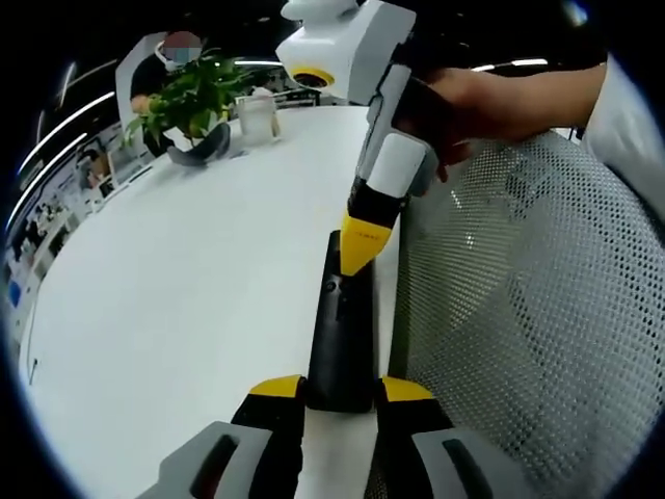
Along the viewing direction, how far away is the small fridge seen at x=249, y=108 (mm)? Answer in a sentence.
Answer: There isn't a small fridge in this view.
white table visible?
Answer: Yes.
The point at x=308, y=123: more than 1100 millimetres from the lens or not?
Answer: No.
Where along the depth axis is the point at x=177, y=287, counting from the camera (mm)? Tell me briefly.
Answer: 180 millimetres from the camera.
